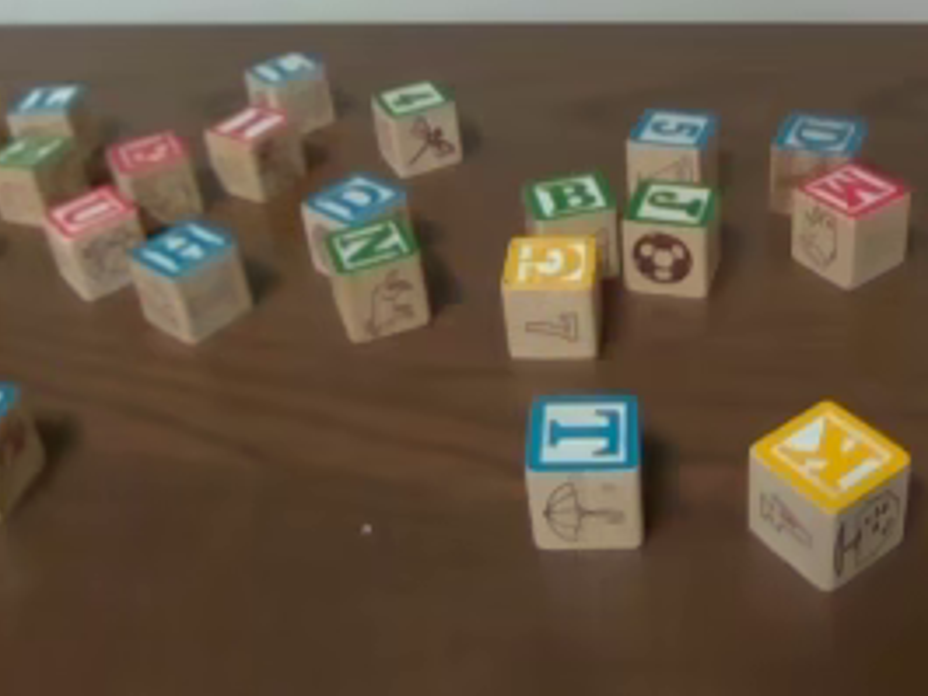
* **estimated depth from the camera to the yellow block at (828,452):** 296 mm
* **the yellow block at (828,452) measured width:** 26 mm
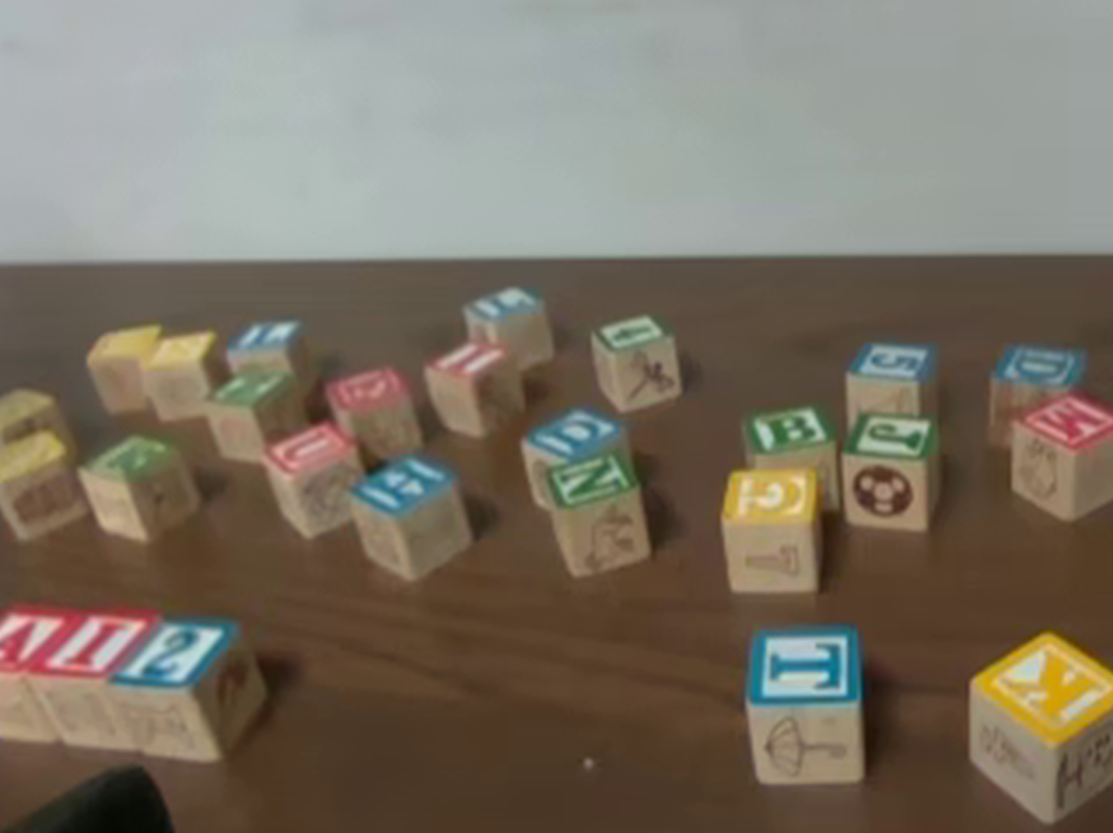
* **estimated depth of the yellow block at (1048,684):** 295 mm
